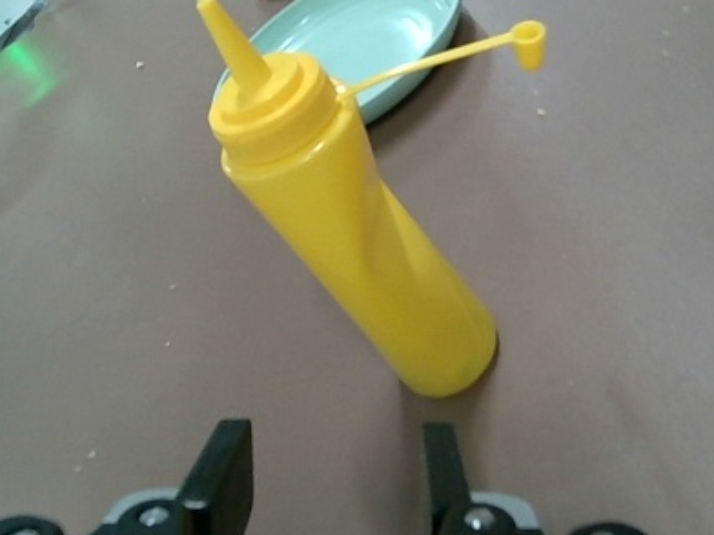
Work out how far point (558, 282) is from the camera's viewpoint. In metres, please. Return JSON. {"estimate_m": 0.297}
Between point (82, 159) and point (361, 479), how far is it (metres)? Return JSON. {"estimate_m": 0.463}
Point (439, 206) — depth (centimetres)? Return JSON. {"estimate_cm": 36.2}
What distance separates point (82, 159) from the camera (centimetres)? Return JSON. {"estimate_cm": 63.5}
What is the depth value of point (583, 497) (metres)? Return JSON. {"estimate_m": 0.239}
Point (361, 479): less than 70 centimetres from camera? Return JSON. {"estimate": true}
